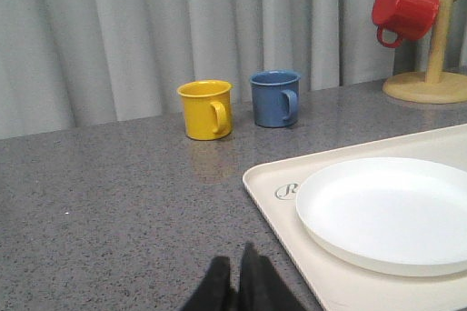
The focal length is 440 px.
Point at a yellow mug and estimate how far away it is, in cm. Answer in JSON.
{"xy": [204, 97], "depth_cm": 59.9}
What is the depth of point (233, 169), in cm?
54.5
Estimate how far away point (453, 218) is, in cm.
40.7
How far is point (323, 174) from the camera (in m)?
0.47
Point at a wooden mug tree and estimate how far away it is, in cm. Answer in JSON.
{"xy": [437, 85], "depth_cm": 73.7}
